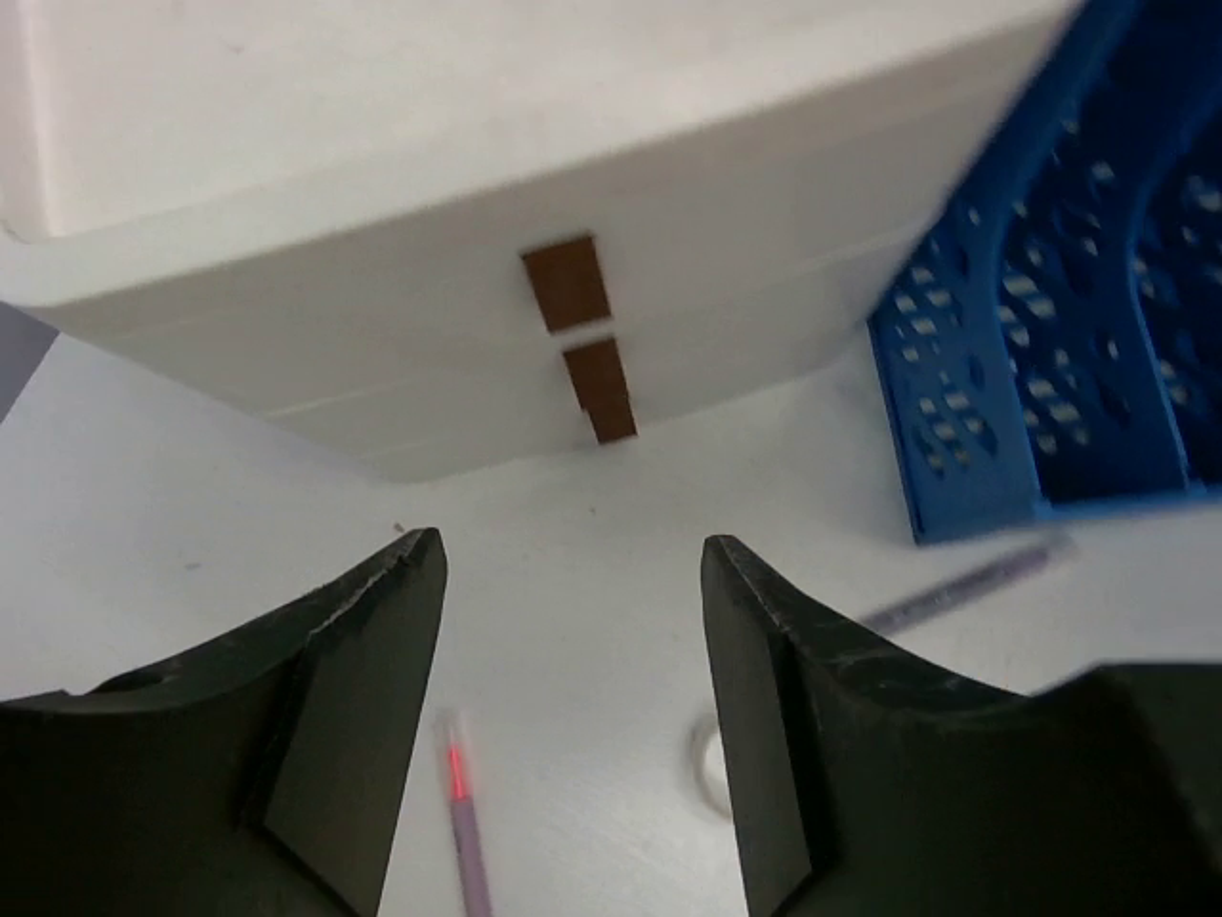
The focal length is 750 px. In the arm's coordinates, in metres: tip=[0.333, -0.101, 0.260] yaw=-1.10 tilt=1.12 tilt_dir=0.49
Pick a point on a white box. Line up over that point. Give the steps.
White box: at (480, 249)
Going straight down, the gripper lands at: (607, 607)
Error right in the picture ~ -0.026 m
Error up in the picture ~ 0.079 m
Picture right, in the arm's axes = (cos(yaw), sin(yaw)) = (cos(-1.10), sin(-1.10)) = (0.454, -0.891)
Picture up, in the arm's axes = (-sin(yaw), cos(yaw)) = (0.891, 0.454)
Move = error right * picture right + error up * picture up = -0.026 * (0.454, -0.891) + 0.079 * (0.891, 0.454) = (0.059, 0.059) m
Goal = tip + move = (0.333, -0.101) + (0.059, 0.059) = (0.392, -0.042) m
Length of the move = sqrt(0.059**2 + 0.059**2) = 0.083 m
Lined up already (within 0.02 m)? 0.083 >= 0.02, so no
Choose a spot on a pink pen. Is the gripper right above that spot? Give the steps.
Pink pen: at (464, 814)
Going straight down, the gripper lands at: (607, 607)
Error right in the picture ~ -0.071 m
Error up in the picture ~ -0.102 m
Picture right, in the arm's axes = (cos(yaw), sin(yaw)) = (cos(-1.10), sin(-1.10)) = (0.454, -0.891)
Picture up, in the arm's axes = (-sin(yaw), cos(yaw)) = (0.891, 0.454)
Move = error right * picture right + error up * picture up = -0.071 * (0.454, -0.891) + (-0.102) * (0.891, 0.454) = (-0.123, 0.017) m
Goal = tip + move = (0.333, -0.101) + (-0.123, 0.017) = (0.210, -0.084) m
Length of the move = sqrt((-0.123)**2 + 0.017**2) = 0.124 m
Lined up (within 0.02 m)? 0.124 >= 0.02, so no
